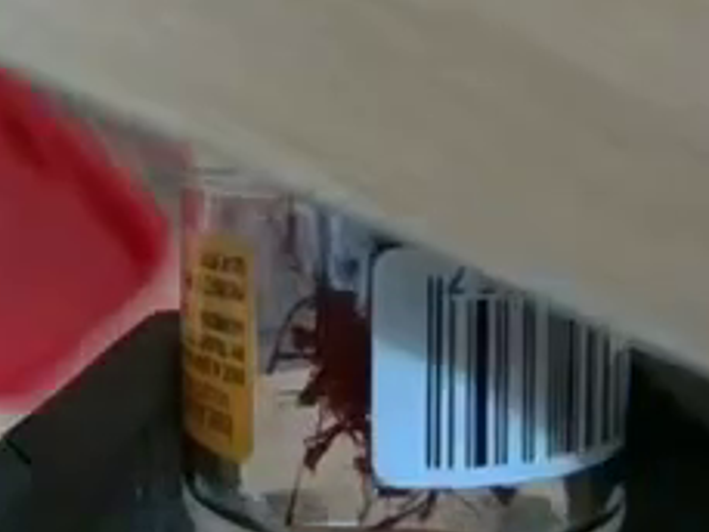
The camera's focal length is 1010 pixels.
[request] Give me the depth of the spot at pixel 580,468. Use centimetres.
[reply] 8.3 cm, roughly.
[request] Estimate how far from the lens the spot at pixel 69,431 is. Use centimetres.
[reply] Somewhere near 7.6 cm.
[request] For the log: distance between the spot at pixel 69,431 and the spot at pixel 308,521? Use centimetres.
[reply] It's about 2.0 cm.
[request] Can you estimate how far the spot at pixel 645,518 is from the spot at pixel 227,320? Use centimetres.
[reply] The distance is about 3.9 cm.
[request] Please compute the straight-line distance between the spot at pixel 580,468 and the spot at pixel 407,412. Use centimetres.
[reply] Roughly 1.6 cm in a straight line.
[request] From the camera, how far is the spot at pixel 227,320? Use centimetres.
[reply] It's roughly 8.2 cm from the lens.
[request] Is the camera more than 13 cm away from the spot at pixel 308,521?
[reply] No.
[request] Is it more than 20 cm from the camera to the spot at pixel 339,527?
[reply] No.
